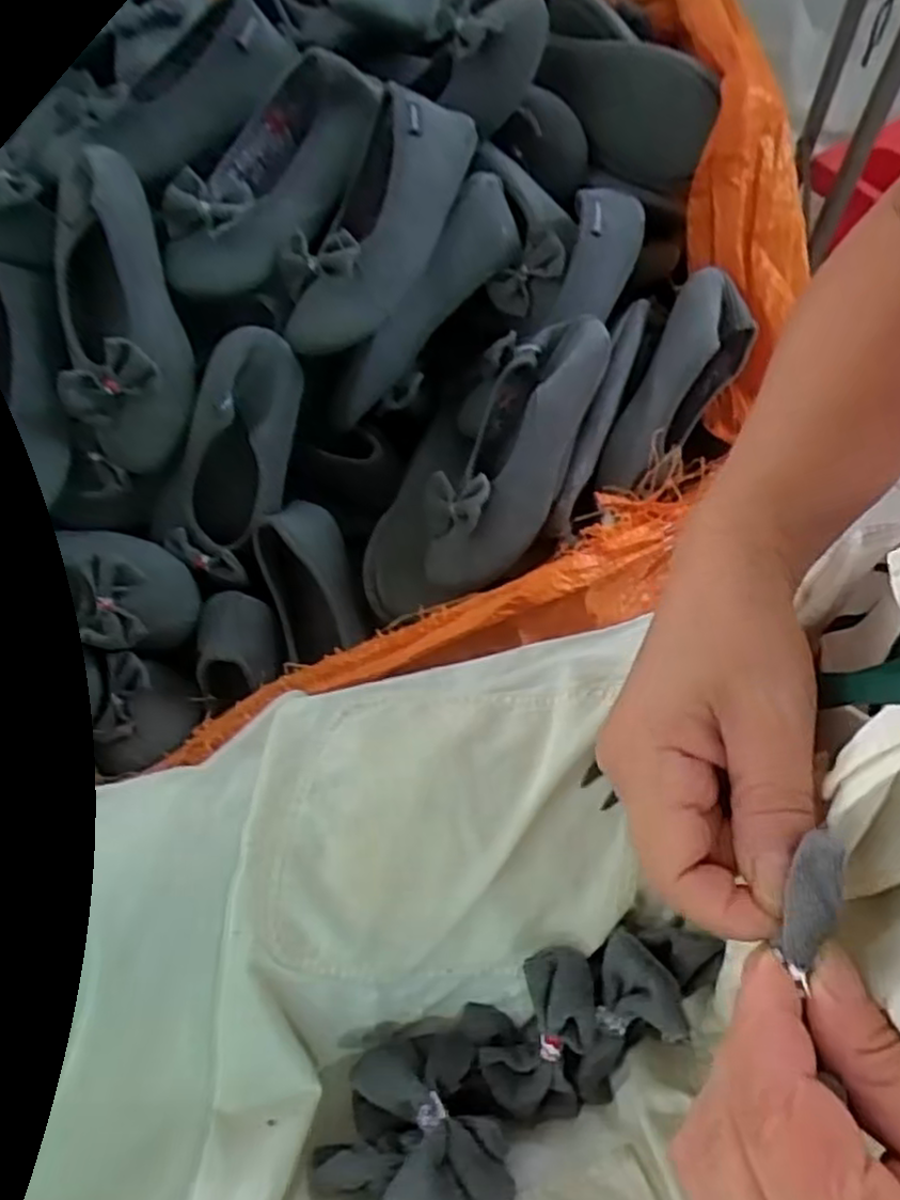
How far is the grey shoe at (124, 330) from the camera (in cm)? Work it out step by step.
Edge pixels: (117, 152), (124, 475)
Actual size across the view ≈ 25.6 cm
Size in the image = √((124 − 117)² + (475 − 152)²) = 323 px
Focal length ≈ 770 px
Distance = focal length × actual size ÷ size in the image = 770 × 25.6 ÷ 323 = 61.0 cm
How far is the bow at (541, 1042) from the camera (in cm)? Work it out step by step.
Edge pixels: (561, 946), (526, 1125)
Actual size across the view ≈ 7.6 cm
Size in the image = √((561 − 526)² + (1125 − 946)²) = 182 px
Distance = focal length × actual size ÷ size in the image = 770 × 7.6 ÷ 182 = 32.2 cm
